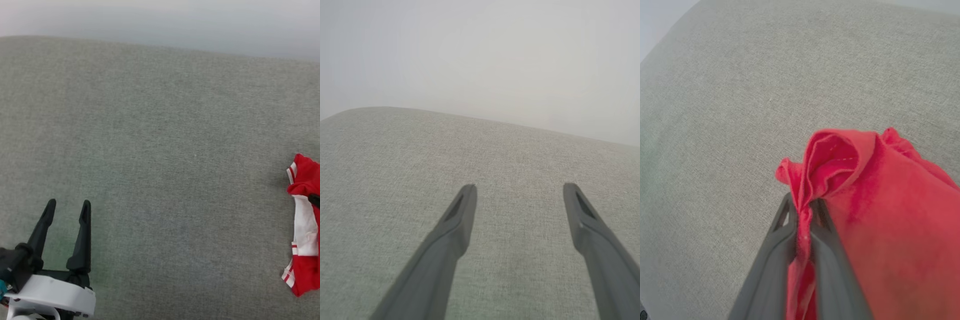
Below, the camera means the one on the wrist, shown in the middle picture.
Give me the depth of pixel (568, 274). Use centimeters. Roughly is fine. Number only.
16
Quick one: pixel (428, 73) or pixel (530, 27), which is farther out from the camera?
pixel (428, 73)
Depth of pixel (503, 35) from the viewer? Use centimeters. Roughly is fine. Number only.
49
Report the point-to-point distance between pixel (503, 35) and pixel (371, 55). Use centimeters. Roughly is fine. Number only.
33
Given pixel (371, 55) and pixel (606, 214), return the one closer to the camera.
pixel (606, 214)
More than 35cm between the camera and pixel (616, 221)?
no
